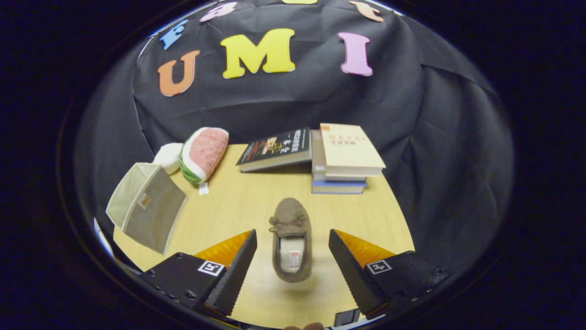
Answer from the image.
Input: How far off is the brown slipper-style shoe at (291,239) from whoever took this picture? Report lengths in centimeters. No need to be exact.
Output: 30 cm or so.
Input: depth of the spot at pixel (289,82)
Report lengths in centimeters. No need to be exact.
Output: Roughly 56 cm.
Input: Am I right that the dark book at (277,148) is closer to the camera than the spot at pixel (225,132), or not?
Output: yep
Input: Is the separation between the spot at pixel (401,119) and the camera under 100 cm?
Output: yep
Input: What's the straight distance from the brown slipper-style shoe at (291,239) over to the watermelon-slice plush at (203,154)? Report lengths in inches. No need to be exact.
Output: About 16 in.
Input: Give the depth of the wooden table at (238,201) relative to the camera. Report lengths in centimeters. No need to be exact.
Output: The wooden table at (238,201) sits about 40 cm away.
